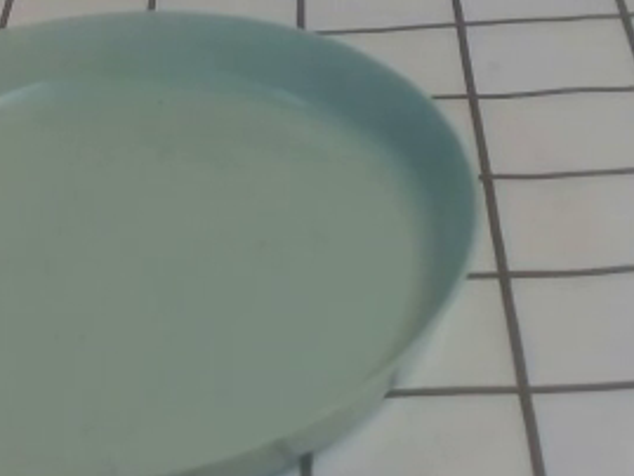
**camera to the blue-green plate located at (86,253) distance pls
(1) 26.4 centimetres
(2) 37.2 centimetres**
2

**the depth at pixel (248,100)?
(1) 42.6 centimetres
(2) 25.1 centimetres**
1

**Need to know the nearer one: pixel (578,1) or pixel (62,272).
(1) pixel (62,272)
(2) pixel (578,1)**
1

